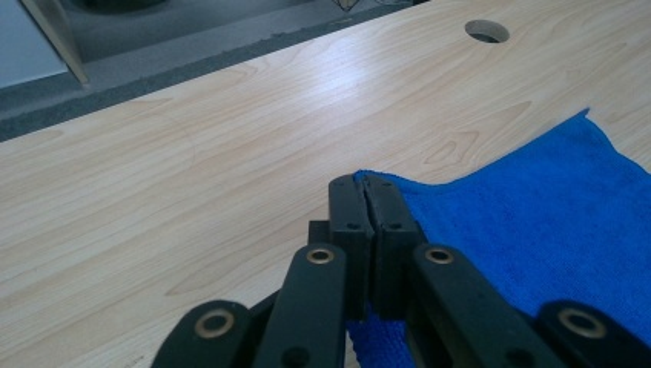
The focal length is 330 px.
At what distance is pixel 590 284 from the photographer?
19.6cm

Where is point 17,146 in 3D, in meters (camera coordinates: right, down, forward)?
(-0.235, -0.029, 0.252)

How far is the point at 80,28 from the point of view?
139.6 centimetres

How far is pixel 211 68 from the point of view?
1268 millimetres

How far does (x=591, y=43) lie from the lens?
363mm

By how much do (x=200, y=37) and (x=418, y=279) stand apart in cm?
156.0

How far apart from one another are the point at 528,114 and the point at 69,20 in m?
1.834

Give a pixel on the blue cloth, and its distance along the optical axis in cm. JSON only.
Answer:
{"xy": [553, 213], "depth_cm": 22.5}

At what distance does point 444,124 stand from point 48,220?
0.297 metres

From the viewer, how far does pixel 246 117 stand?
278 millimetres

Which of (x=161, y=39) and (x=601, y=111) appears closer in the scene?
(x=601, y=111)

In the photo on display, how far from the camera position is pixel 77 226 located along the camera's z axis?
0.214 metres

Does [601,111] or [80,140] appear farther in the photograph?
[601,111]

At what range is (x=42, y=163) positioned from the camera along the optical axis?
0.244 meters

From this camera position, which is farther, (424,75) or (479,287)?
(424,75)

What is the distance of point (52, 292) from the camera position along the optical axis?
7.44 inches

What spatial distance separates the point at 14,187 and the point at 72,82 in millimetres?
1215

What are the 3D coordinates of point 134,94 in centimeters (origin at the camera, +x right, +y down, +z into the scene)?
(-67.7, -31.7, 116.8)
